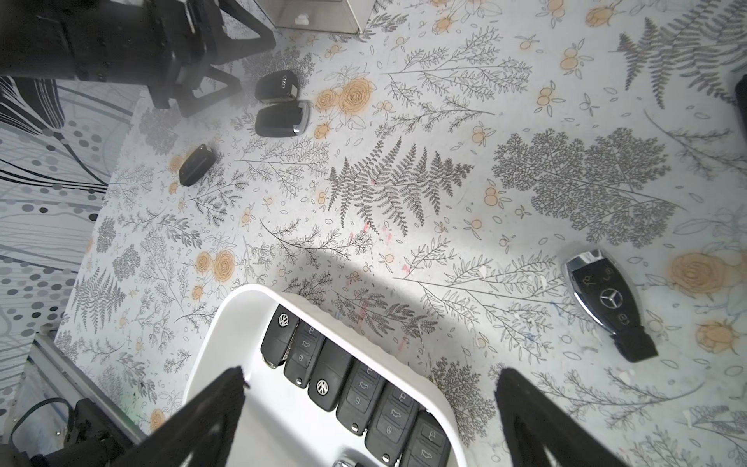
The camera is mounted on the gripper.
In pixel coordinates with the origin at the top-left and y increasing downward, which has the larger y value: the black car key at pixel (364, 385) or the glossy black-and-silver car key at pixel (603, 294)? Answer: the black car key
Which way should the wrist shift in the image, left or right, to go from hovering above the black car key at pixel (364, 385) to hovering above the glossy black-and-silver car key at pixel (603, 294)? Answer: right
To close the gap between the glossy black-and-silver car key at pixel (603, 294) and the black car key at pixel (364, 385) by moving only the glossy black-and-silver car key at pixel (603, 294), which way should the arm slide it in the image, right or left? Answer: left
